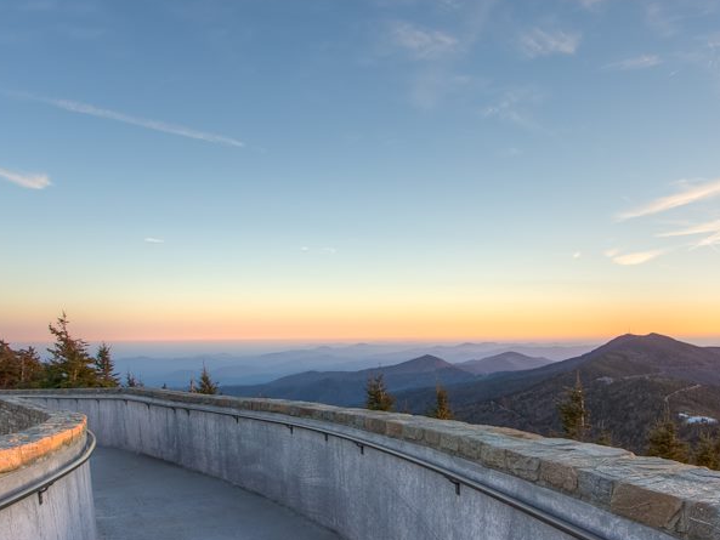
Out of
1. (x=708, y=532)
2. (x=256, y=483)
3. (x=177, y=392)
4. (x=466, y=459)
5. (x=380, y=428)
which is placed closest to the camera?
(x=708, y=532)

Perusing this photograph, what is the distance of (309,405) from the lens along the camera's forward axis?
25.8 ft

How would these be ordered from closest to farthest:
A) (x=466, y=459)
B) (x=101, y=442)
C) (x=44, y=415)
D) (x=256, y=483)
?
(x=466, y=459) < (x=44, y=415) < (x=256, y=483) < (x=101, y=442)

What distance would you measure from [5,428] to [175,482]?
8.33ft

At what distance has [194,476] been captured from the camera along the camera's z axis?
10.1 metres

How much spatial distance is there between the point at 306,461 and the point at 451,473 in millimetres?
3684

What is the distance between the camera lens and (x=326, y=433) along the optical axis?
23.1ft

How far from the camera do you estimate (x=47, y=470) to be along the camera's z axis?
4683 mm

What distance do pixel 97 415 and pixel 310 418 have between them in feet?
28.4

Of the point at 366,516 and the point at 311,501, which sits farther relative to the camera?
the point at 311,501

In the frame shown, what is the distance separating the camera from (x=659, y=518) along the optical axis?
2453 mm

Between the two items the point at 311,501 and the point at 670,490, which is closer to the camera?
the point at 670,490

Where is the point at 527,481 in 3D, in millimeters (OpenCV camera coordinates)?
(999, 1269, 3525)

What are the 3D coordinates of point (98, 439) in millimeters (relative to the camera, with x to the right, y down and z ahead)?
(-5821, 3906, 13891)

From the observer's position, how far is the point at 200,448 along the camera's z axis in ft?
34.1

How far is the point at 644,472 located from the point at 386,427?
10.4 ft

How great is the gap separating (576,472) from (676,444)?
1640 inches

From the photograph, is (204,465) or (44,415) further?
(204,465)

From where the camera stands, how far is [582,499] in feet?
9.82

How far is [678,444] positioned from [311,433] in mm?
39990

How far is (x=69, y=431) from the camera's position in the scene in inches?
221

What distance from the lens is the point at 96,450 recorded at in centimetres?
1291

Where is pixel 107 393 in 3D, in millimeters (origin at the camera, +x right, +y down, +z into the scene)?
(-5664, 2890, 14048)
